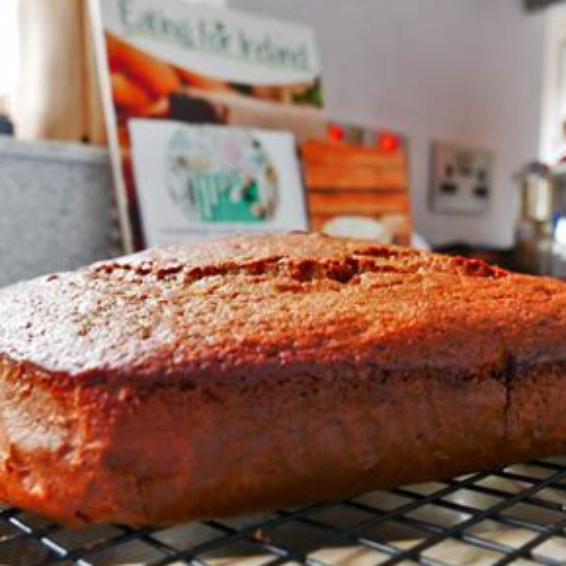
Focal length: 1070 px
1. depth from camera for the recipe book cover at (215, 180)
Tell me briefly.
That's 37.4 in.
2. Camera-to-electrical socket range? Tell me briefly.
51.1 in from the camera.
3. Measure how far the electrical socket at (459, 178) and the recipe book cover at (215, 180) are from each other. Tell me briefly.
17.2 in
